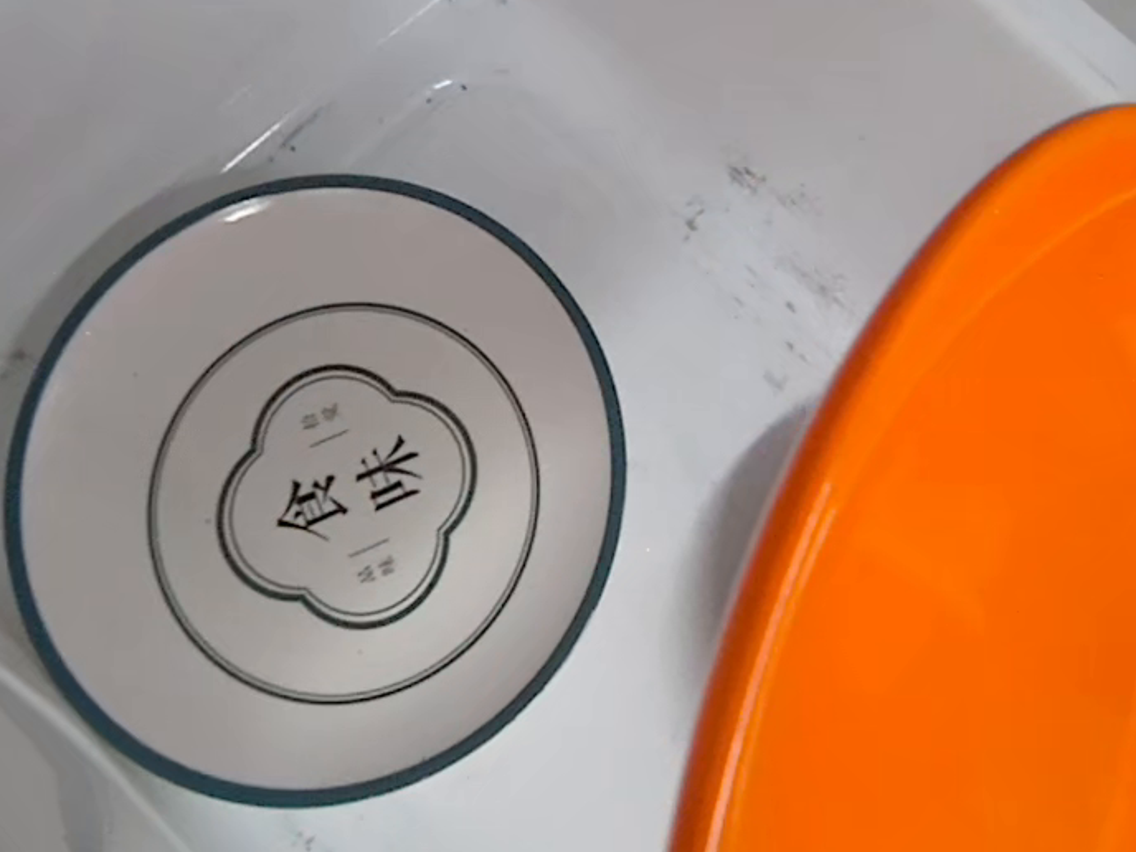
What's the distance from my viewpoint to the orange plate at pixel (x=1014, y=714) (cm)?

14.4 cm.

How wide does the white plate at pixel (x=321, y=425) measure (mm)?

181 mm.

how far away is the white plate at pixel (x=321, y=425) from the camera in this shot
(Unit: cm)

35.7 cm.

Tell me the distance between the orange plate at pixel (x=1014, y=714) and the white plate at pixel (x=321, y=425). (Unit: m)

0.263 m.

